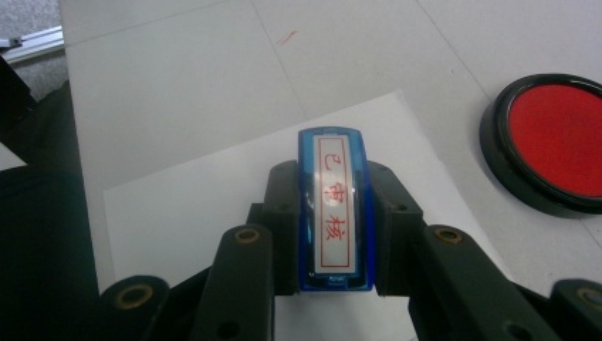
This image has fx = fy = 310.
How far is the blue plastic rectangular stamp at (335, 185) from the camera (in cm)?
8.9
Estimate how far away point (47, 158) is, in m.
0.210
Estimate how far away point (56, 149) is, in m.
0.219
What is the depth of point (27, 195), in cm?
15.1
